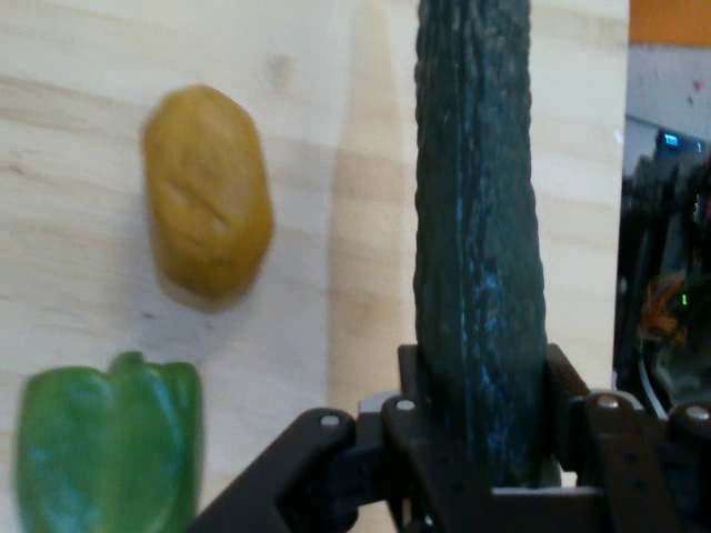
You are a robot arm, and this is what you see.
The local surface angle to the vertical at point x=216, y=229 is 73°.
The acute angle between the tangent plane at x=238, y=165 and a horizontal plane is 20°.
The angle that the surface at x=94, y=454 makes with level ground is 3°.
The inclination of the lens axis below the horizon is 72°.
